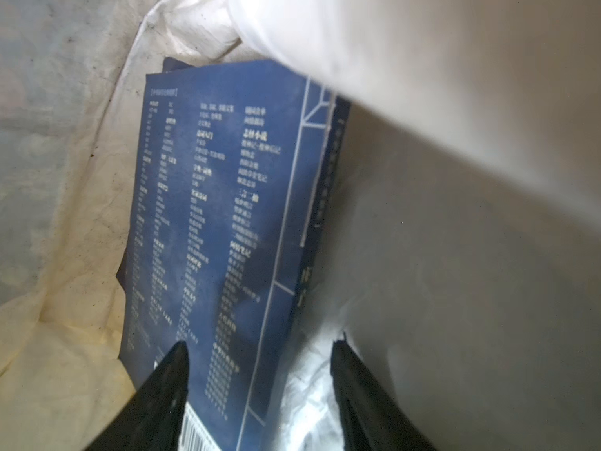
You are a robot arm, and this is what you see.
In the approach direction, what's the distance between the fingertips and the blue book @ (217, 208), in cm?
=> about 3.7 centimeters
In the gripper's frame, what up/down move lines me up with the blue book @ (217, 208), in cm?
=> 3.8 centimeters up
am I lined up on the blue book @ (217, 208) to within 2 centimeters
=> no
